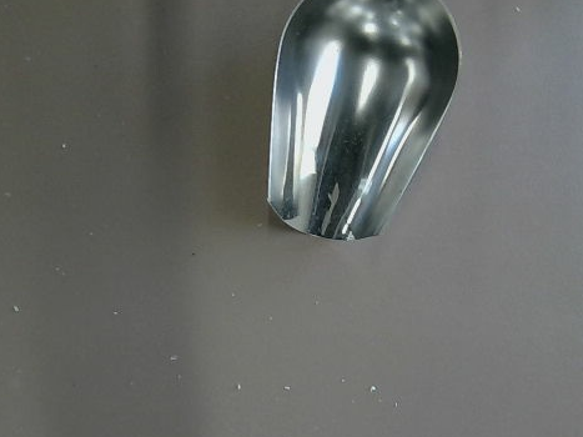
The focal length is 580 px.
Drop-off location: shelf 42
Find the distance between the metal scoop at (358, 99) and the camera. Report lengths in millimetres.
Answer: 320mm
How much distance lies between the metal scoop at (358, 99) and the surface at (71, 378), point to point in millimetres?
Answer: 232mm
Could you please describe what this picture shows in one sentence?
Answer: A shiny metal scoop extends from the top of the picture over a plain grey-brown surface scattered with small pale specks.
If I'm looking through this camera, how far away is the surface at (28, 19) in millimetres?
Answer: 339mm
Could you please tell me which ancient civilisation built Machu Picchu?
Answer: The Inca
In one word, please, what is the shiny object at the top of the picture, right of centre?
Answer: Scoop
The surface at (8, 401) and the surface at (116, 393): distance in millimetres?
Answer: 63mm
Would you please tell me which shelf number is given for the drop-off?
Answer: Shelf 42
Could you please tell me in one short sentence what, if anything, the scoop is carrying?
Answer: The scoop looks empty apart from a few small bits or marks near its tip.
